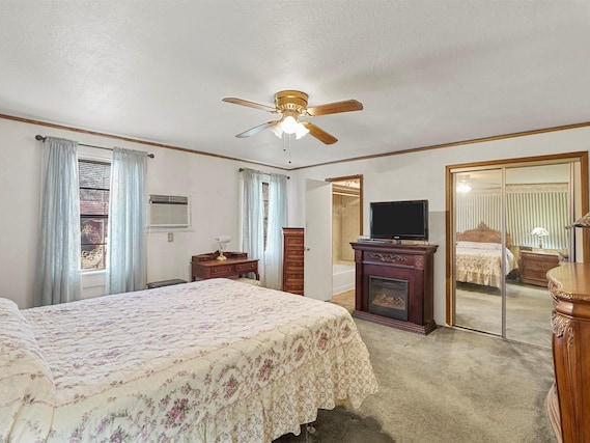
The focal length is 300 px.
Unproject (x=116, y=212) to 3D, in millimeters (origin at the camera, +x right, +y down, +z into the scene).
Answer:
(-2125, -112, 3583)

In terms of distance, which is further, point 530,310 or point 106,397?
point 530,310

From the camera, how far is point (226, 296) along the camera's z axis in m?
2.56

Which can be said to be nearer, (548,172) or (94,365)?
(94,365)

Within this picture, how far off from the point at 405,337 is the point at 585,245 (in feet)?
6.68

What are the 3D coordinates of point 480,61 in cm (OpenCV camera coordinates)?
(119, -102, 196)

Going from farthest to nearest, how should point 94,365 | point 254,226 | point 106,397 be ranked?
point 254,226
point 94,365
point 106,397

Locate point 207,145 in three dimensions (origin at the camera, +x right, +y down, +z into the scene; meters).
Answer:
(-1.20, -1.04, 4.14)

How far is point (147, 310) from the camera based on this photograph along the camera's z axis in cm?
215

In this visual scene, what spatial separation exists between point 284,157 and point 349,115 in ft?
6.62

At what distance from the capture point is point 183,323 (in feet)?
6.18

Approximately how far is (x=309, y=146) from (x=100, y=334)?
10.7 ft

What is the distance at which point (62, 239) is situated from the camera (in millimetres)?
3140

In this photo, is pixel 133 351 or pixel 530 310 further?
pixel 530 310

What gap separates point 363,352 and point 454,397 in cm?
92

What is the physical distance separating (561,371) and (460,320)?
119 inches

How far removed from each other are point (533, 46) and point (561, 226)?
2.32 metres

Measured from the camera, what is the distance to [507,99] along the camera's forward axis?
2.54 metres

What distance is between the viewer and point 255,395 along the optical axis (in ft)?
5.03

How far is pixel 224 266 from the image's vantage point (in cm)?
424

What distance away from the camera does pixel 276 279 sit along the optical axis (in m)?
5.40

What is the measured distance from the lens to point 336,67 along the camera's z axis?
202 centimetres

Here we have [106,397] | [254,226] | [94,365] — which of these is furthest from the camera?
[254,226]
